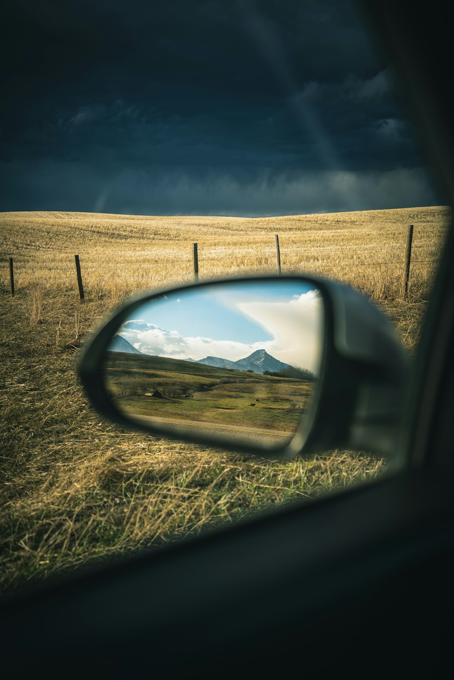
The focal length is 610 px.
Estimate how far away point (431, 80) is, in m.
0.360
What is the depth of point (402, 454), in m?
0.406
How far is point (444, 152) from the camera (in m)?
0.367
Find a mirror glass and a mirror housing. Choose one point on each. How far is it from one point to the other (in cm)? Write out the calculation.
Mirror glass: pixel (220, 362), depth: about 49.5 cm
Mirror housing: pixel (338, 390), depth: about 40.1 cm
Difference across the image: about 7.9 cm
Depth difference = 49.5 - 40.1 = 9.4 cm
Total distance = sqrt(difference across the image^2 + depth difference^2) = sqrt(7.9^2 + 9.4^2) = 12.3 cm
